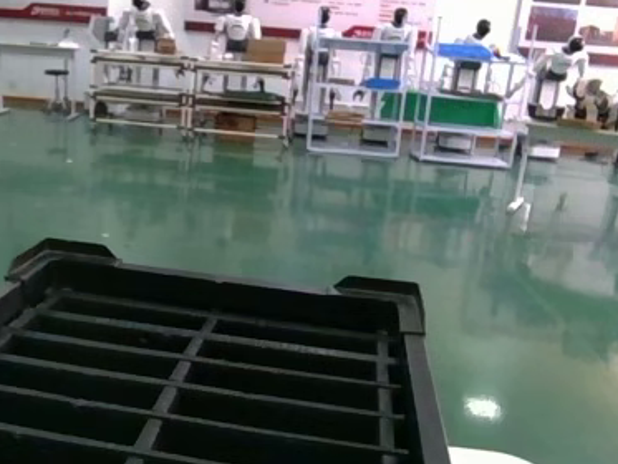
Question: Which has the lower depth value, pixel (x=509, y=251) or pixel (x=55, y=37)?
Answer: Pixel (x=509, y=251)

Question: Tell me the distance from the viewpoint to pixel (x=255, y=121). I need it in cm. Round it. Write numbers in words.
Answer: Six hundred thirteen centimetres

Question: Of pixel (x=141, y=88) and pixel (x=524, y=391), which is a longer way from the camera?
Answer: Pixel (x=141, y=88)

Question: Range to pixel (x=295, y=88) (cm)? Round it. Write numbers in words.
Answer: Six hundred nineteen centimetres

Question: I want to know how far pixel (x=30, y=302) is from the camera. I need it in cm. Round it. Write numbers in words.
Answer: Fifty-one centimetres

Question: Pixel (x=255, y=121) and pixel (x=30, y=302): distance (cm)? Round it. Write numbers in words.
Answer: Five hundred seventy-three centimetres

